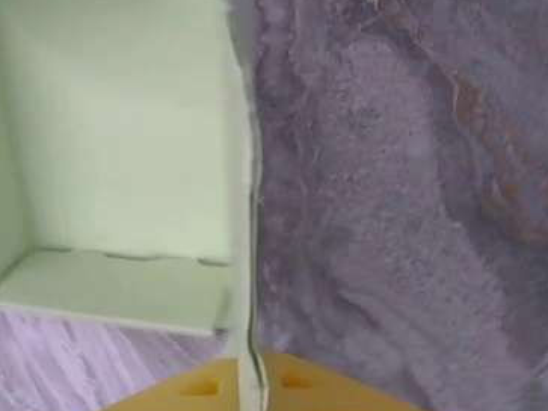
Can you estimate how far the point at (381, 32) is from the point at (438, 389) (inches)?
They're about 6.6 in apart.
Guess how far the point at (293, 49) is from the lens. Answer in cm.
30.0 cm from the camera.
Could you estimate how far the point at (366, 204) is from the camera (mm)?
About 267 mm from the camera.
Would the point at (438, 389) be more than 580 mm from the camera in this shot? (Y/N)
N
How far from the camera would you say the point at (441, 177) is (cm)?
About 26.4 cm.
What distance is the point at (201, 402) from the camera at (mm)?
Roughly 76 mm.
